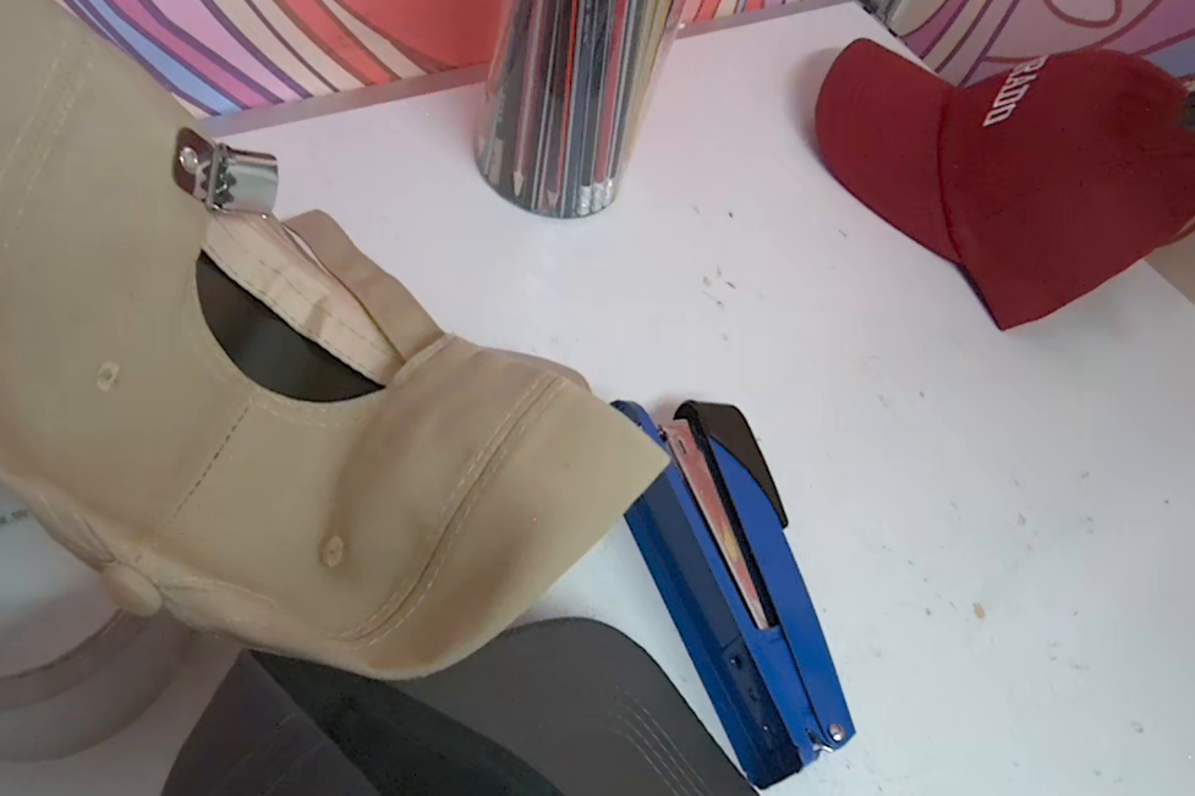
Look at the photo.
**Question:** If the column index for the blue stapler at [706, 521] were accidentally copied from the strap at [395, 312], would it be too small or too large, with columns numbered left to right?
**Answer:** too small

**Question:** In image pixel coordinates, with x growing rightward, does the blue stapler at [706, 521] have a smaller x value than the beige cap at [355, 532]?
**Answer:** no

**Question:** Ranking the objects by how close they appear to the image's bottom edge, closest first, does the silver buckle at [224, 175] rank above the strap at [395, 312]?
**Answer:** no

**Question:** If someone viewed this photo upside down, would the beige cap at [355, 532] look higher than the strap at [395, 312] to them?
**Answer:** yes

